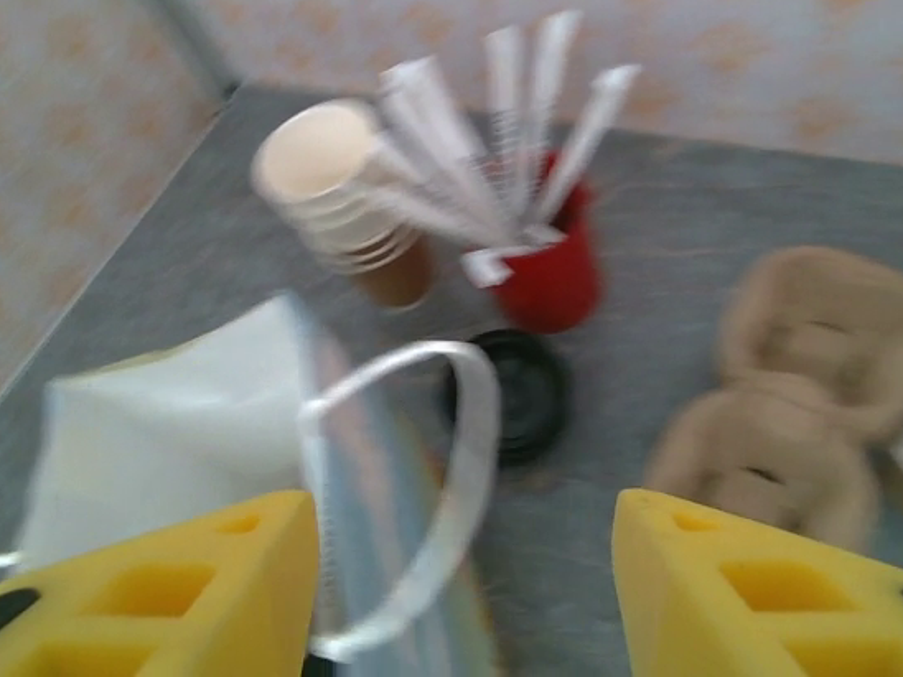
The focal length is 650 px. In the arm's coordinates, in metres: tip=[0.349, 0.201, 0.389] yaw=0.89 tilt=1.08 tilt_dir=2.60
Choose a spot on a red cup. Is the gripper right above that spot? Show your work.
Red cup: pixel (552, 289)
Spot straight below the gripper: (627, 674)
Gap right in the picture ≈ -0.014 m
Gap up in the picture ≈ 0.238 m
Picture right, in the arm's axes = (cos(yaw), sin(yaw)) = (cos(0.89), sin(0.89)) = (0.629, 0.777)
Picture up, in the arm's axes = (-sin(yaw), cos(yaw)) = (-0.777, 0.629)
Move = gap right × picture right + gap up × picture up = -0.014 × (0.629, 0.777) + 0.238 × (-0.777, 0.629) = (-0.194, 0.139) m
New position = tip + move = (0.349, 0.201) + (-0.194, 0.139) = (0.155, 0.340) m
Length of the move = √((-0.194)² + 0.139²) = 0.239 m
Lined up (within 0.02 m)? 0.239 ≥ 0.02, so no
